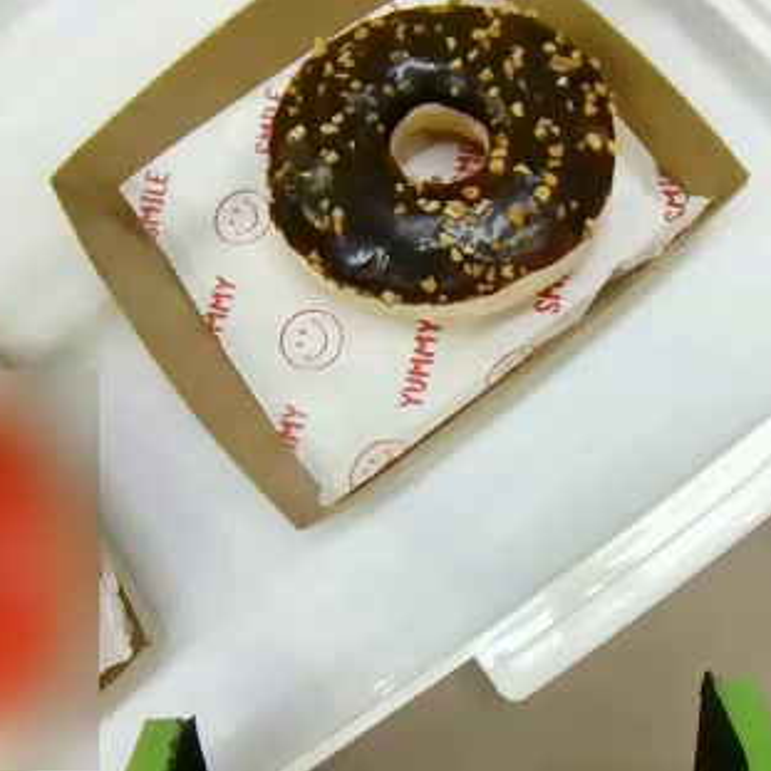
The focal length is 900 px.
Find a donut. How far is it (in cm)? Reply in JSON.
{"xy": [469, 246], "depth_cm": 21.2}
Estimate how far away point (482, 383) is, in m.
0.237
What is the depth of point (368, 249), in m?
0.219
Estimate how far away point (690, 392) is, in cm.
22.7
